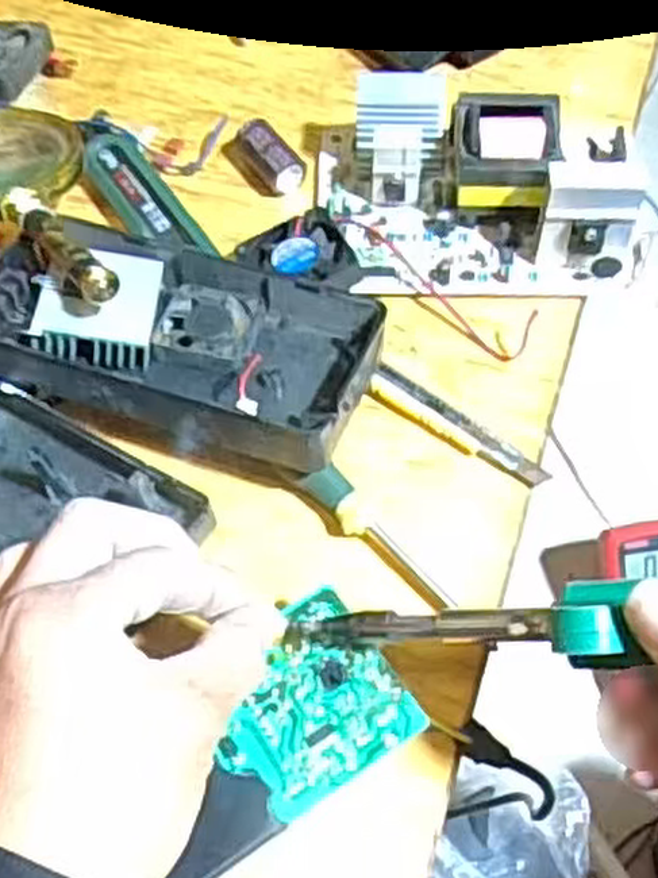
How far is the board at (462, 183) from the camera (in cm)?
49.7
